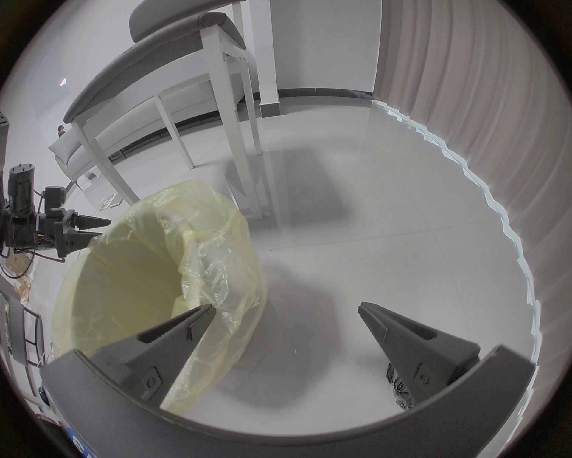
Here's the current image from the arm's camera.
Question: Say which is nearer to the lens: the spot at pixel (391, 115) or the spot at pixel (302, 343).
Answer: spot at pixel (302, 343)

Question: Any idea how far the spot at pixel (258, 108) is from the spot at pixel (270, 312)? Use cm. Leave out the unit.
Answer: 152.1

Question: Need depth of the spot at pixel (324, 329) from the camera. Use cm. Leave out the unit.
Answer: 26.9

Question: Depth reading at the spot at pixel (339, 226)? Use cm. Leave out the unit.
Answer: 40.2

